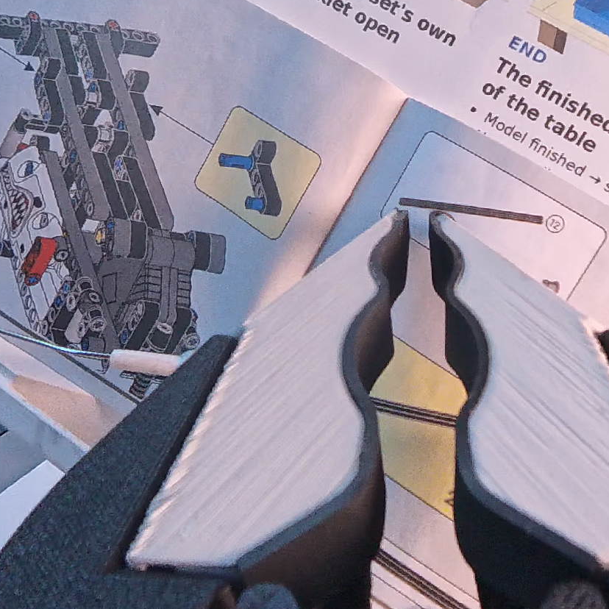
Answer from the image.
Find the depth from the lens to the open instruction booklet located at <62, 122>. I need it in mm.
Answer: 198mm
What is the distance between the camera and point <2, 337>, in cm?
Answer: 20.5cm
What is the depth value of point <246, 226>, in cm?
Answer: 17.6cm
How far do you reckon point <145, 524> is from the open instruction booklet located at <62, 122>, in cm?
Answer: 15.9cm
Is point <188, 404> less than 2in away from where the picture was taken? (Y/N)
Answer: N
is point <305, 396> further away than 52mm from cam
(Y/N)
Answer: Y
